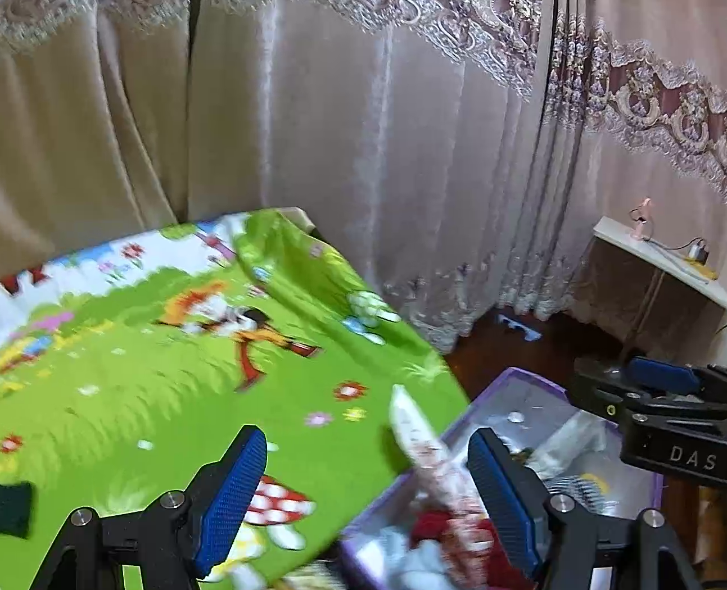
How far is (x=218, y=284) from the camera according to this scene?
525 mm

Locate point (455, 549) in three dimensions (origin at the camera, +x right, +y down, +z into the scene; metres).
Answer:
(0.070, 0.189, 0.204)

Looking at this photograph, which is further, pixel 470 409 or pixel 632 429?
pixel 470 409

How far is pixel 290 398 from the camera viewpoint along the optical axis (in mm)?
329

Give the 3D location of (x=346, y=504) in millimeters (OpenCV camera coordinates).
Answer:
(-13, 159, 231)

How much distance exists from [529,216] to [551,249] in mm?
198

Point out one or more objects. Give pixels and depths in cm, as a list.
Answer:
- purple box (518, 383): 39.3 cm
- green play mat (108, 400): 28.5 cm
- red-and-white scarf (425, 450): 25.5 cm

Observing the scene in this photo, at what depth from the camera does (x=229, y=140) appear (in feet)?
1.863

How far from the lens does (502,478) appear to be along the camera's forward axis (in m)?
0.082

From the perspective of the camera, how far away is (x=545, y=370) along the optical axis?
139.6 centimetres

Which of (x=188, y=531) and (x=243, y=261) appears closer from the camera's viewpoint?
(x=188, y=531)

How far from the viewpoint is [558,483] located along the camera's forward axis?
0.277m

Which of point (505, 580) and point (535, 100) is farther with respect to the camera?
point (535, 100)

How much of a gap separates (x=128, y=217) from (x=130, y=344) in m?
0.297

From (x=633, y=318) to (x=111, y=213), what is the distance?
213.6 cm

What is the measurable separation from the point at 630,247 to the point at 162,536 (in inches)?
52.49

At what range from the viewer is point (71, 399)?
27.2 centimetres

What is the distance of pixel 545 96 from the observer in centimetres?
122.9
